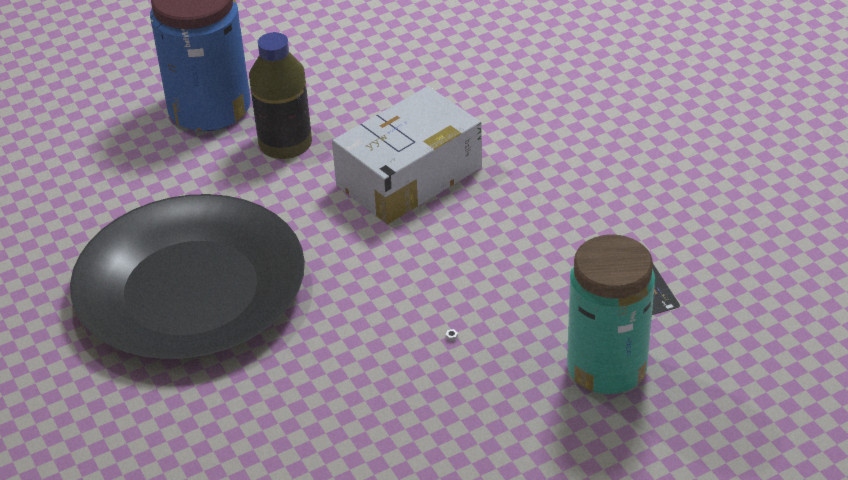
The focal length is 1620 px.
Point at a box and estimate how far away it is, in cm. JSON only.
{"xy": [407, 154], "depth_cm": 157.1}
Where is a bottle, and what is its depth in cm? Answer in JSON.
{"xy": [279, 99], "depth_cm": 161.3}
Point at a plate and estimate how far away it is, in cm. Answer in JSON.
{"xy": [187, 276], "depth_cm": 153.9}
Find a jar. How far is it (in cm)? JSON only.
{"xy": [610, 314], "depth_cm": 134.3}
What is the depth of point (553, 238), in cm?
156.5
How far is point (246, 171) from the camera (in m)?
1.65
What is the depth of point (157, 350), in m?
1.45
